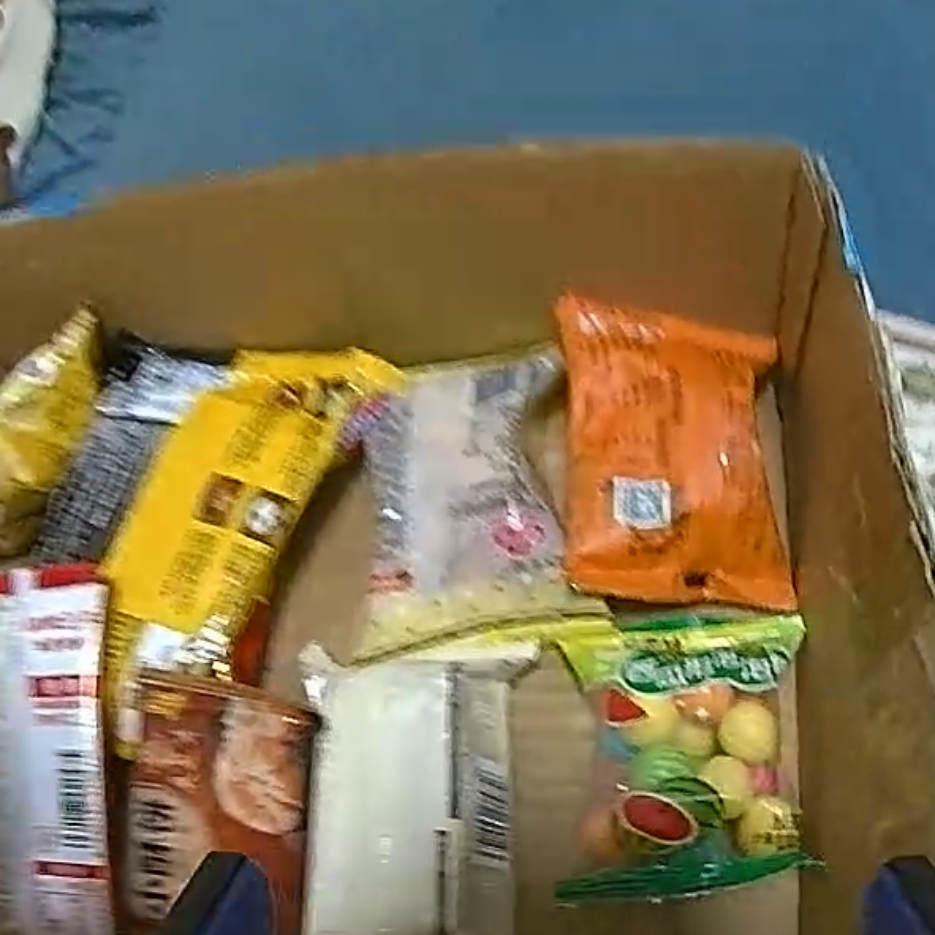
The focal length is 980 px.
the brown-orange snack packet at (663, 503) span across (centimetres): 6
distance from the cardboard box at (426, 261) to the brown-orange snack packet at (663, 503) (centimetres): 12
